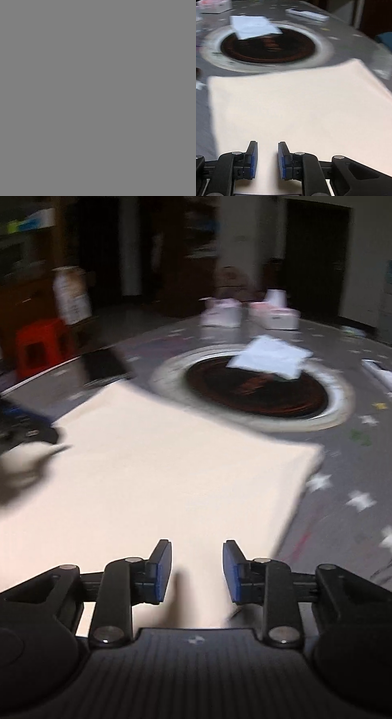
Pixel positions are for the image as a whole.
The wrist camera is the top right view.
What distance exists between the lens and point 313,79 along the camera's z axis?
0.29 m

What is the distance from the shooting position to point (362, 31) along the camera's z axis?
7.601 ft

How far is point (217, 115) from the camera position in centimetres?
20.9

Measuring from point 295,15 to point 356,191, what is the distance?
65.7 cm

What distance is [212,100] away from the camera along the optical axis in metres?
0.22

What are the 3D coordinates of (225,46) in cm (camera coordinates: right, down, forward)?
(-15.6, -11.9, 38.2)

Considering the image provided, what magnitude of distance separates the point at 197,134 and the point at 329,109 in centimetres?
17.3

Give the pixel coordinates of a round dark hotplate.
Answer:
[266,47]

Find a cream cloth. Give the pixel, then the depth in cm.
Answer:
(303,106), 24.0 cm

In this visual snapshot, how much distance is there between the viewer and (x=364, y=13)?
2.15 m

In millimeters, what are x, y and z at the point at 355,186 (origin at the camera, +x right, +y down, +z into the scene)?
(27, 37, 66)

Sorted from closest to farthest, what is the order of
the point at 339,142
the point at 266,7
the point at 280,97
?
the point at 339,142, the point at 280,97, the point at 266,7

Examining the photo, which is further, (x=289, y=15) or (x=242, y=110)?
(x=289, y=15)

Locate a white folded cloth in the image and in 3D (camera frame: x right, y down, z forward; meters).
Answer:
[254,27], at (-0.108, -0.202, 0.478)

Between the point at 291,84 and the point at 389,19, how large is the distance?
243.9 centimetres

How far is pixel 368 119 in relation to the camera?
0.775 feet

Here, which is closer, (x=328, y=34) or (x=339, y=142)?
(x=339, y=142)

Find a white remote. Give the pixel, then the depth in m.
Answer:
[306, 14], 0.612 m

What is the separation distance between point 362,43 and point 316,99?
1.064 feet

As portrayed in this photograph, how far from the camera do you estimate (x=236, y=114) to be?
21.3 centimetres

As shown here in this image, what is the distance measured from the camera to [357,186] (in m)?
0.07
